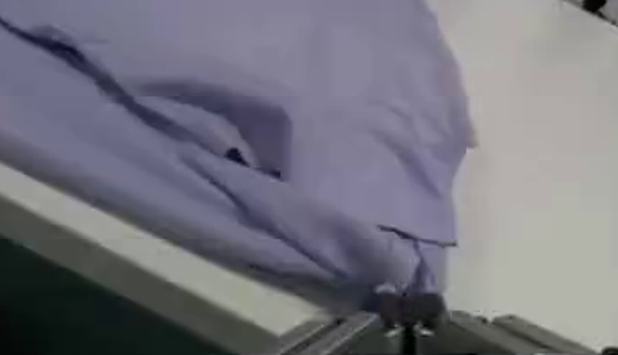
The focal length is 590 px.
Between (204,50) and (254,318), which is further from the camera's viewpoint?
(204,50)

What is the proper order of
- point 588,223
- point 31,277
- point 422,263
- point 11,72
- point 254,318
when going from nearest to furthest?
point 254,318, point 422,263, point 11,72, point 588,223, point 31,277

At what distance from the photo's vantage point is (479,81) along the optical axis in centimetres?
44.4

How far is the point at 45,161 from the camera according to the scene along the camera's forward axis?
0.886 feet

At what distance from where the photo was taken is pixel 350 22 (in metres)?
0.429

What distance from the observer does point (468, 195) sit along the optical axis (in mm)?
333

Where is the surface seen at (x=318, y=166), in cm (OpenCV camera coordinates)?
(0.6, -0.5, 30.4)

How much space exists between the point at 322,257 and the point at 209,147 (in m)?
0.086

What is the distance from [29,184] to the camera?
260mm

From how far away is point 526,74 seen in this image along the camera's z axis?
0.481m

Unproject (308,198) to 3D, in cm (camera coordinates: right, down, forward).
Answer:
(0.0, 1.0, 26.8)

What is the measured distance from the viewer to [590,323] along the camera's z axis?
0.281 metres

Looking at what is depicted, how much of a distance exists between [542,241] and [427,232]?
79 mm

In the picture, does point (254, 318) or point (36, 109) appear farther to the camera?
point (36, 109)

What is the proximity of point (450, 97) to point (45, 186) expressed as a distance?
0.815 feet

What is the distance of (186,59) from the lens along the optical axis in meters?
0.347

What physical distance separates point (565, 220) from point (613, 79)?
25.9 centimetres

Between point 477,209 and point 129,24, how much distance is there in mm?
229

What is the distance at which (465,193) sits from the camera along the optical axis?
334 mm

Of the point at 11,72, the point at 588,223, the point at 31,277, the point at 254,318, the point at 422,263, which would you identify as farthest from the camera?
the point at 31,277

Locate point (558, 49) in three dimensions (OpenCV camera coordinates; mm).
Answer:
(240, -124, 544)

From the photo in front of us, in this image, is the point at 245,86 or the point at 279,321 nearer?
the point at 279,321

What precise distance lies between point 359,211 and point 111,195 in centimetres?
11.1
